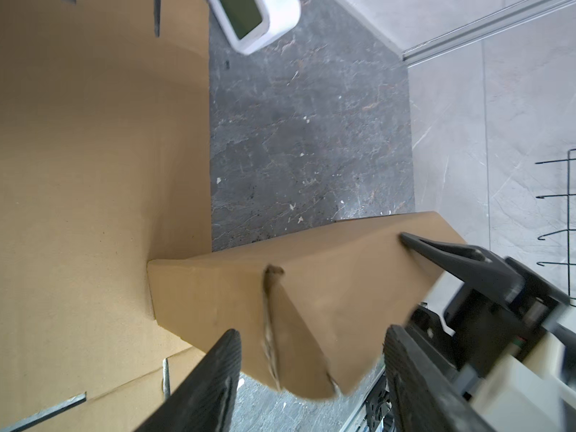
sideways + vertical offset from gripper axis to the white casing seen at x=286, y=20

left 2.3cm, up 13.3cm

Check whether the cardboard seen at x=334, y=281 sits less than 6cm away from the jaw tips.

yes

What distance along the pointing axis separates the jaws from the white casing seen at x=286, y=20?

23.1cm

